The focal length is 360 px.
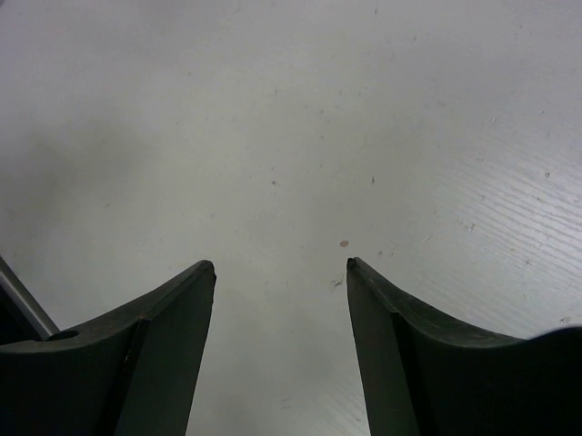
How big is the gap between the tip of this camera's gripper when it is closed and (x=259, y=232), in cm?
11.6

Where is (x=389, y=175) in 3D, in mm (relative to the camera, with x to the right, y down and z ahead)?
(64, -30, 237)

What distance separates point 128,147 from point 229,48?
0.412 ft

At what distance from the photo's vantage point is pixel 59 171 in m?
0.35

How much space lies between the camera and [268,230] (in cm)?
26.1

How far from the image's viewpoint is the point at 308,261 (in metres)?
0.25

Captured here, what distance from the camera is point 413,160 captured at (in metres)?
0.23

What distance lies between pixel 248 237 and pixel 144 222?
0.10 meters

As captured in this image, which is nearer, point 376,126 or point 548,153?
point 548,153

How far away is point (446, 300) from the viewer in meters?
0.21

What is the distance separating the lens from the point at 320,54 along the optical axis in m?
0.27

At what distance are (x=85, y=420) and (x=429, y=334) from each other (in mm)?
65

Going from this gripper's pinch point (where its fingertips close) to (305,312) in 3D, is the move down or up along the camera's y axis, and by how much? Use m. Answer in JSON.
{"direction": "down", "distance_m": 0.043}

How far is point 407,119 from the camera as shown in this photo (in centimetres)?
23.9

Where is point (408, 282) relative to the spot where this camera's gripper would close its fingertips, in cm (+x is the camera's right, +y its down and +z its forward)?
(7.7, 1.9, 7.3)

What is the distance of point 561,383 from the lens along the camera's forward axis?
1.35 inches

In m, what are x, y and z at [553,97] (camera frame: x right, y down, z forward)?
(0.155, -0.073, 0.212)

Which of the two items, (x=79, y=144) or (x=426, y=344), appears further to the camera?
(x=79, y=144)

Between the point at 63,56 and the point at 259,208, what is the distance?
0.984ft

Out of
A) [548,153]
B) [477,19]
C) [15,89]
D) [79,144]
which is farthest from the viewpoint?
[15,89]

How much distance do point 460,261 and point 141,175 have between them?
260 mm

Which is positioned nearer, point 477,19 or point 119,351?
point 119,351

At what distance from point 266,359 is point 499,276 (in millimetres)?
156

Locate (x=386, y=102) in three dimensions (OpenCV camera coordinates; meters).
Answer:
(0.064, -0.082, 0.247)

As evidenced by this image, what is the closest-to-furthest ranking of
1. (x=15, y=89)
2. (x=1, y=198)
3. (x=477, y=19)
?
(x=477, y=19)
(x=1, y=198)
(x=15, y=89)

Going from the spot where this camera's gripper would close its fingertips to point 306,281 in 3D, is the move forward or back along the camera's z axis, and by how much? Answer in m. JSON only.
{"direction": "forward", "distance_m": 0.095}

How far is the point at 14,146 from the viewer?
383mm
